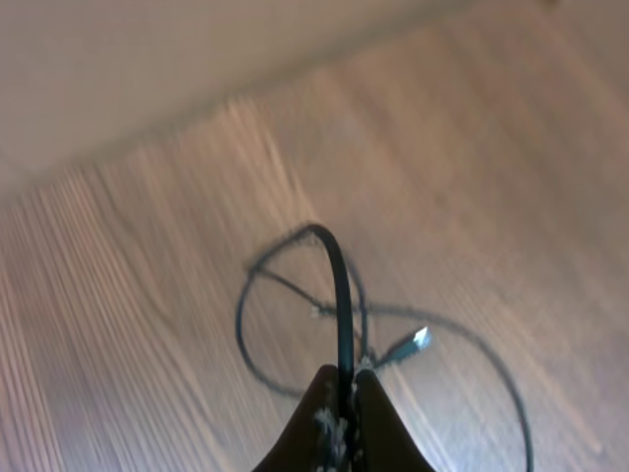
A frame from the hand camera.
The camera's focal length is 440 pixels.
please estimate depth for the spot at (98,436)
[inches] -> about 15.1 in
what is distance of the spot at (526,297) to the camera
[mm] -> about 400 mm
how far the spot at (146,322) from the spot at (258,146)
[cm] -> about 20.3 cm
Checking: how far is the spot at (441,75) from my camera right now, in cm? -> about 48.3 cm
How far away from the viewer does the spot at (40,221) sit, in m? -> about 0.448 m
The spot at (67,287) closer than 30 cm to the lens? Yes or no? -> no
